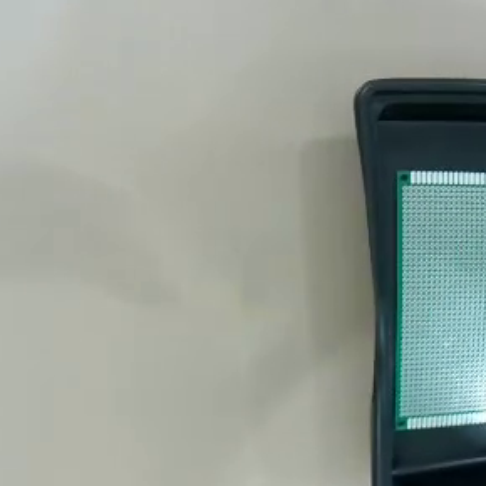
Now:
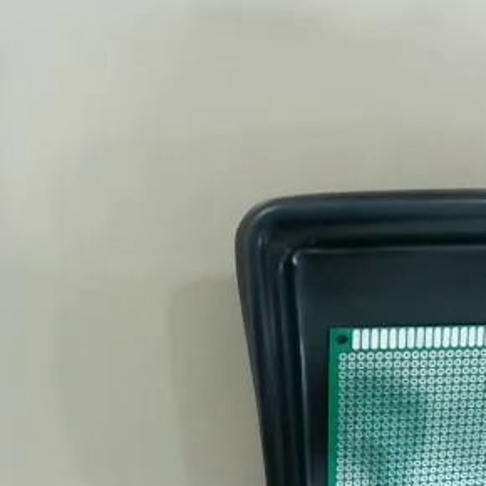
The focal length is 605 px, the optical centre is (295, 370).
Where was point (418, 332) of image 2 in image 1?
[449, 174]
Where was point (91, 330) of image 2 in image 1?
[247, 170]
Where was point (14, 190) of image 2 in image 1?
[199, 82]
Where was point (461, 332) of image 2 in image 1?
[476, 175]
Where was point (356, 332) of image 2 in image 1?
[412, 173]
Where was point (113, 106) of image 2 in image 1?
[264, 36]
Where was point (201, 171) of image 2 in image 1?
[318, 76]
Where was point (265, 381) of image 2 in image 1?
[370, 178]
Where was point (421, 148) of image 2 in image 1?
[445, 67]
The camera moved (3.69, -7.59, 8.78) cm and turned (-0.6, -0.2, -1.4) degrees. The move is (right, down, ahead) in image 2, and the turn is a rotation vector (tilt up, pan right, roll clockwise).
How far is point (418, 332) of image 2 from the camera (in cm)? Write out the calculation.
Match in image 1: (449, 174)
Lens distortion: too large to triangulate
Depth ≈ 16.1 cm
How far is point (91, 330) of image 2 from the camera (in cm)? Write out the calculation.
Match in image 1: (247, 170)
Lens distortion: too large to triangulate
Depth ≈ 15.4 cm
